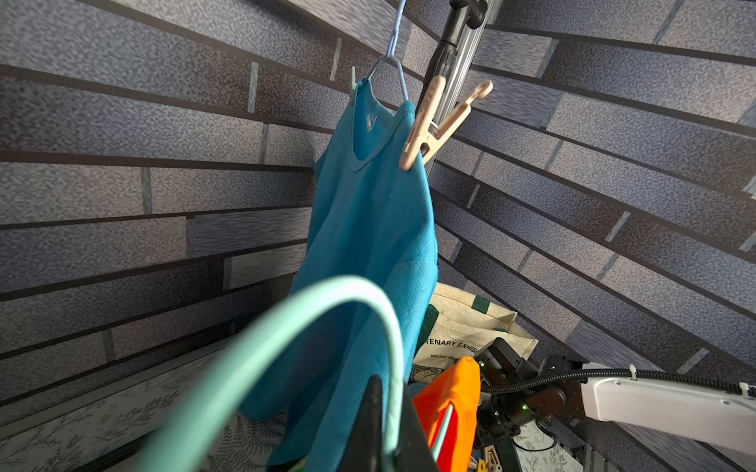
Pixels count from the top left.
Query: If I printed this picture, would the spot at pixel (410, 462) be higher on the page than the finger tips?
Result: no
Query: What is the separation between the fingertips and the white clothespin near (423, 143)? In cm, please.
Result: 14.6 cm
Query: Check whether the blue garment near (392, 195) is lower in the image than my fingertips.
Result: no
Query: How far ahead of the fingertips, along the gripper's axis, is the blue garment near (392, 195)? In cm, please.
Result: 13.5 cm
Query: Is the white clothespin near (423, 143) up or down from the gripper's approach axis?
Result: up
